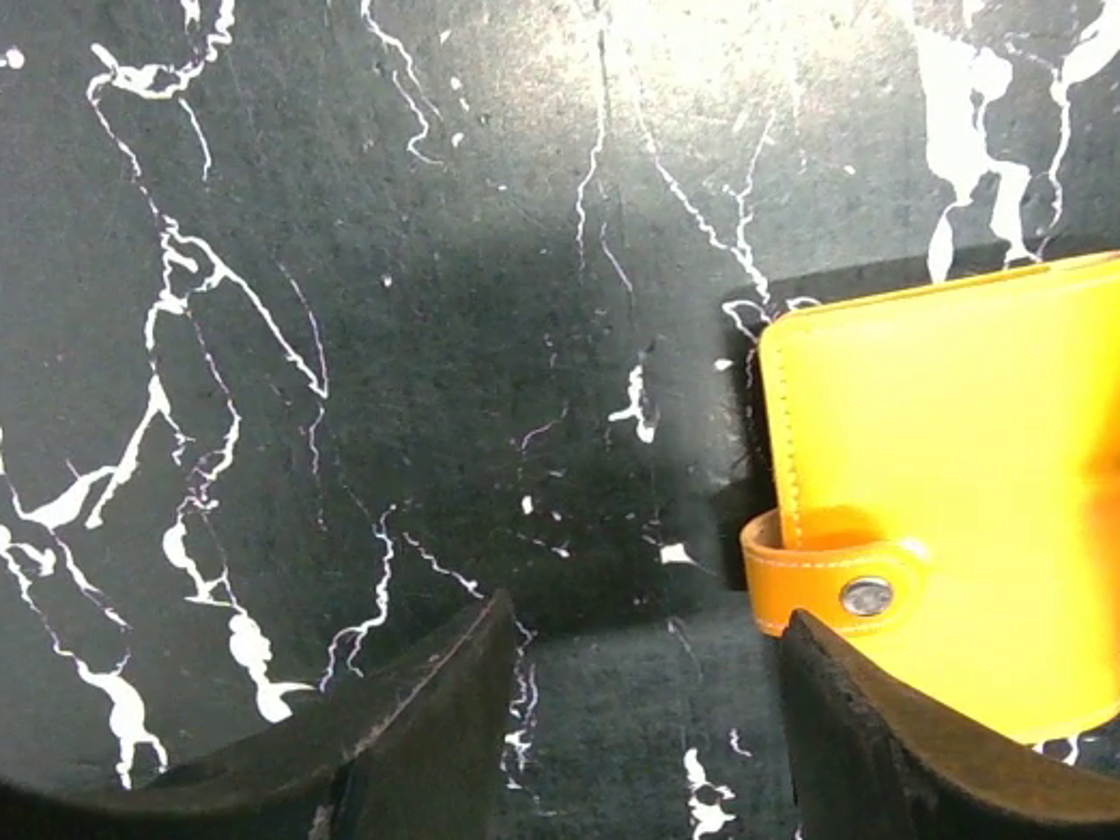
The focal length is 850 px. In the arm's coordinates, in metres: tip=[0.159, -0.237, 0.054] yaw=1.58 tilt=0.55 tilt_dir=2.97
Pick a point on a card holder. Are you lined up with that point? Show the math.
Card holder: at (953, 420)
Spot straight below the gripper: (626, 549)
Offset right in the image ≈ 0.061 m
Offset up in the image ≈ 0.032 m
Image right, in the arm's axes = (cos(yaw), sin(yaw)) = (cos(1.58), sin(1.58)) = (-0.009, 1.000)
Image up, in the arm's axes = (-sin(yaw), cos(yaw)) = (-1.000, -0.009)
Move = offset right × image right + offset up × image up = 0.061 × (-0.009, 1.000) + 0.032 × (-1.000, -0.009) = (-0.033, 0.061) m
Goal = tip + move = (0.159, -0.237) + (-0.033, 0.061) = (0.126, -0.176) m
Distance to move = √((-0.033)² + 0.061²) = 0.069 m
Lined up (within 0.02 m)? 0.069 ≥ 0.02, so no
